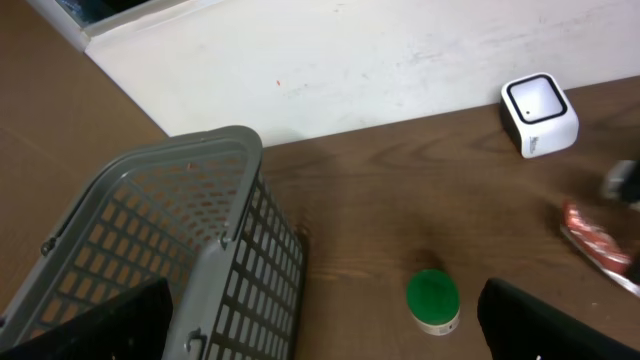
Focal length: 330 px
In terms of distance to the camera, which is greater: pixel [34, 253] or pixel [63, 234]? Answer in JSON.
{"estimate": "pixel [34, 253]"}
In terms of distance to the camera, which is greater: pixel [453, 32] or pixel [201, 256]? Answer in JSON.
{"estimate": "pixel [201, 256]"}
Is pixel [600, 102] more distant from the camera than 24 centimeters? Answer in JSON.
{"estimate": true}
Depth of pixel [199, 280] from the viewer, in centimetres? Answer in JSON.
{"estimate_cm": 62.5}
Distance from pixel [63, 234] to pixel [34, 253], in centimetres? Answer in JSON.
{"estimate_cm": 15.1}
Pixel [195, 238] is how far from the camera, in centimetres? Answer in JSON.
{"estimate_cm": 62.6}
